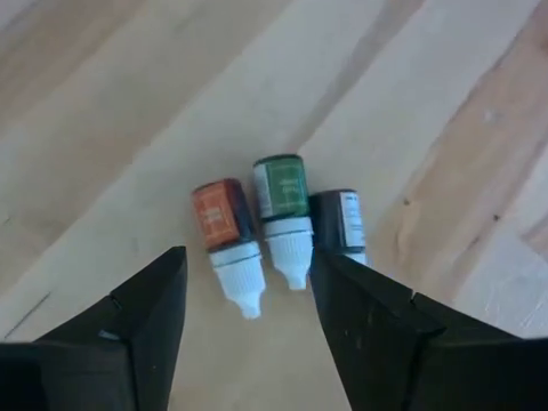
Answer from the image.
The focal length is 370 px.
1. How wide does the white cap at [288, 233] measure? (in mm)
Roughly 14 millimeters
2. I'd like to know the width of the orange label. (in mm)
Roughly 12 millimeters
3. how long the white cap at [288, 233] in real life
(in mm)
Roughly 25 millimeters
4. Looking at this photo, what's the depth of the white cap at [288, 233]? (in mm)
Roughly 129 millimeters
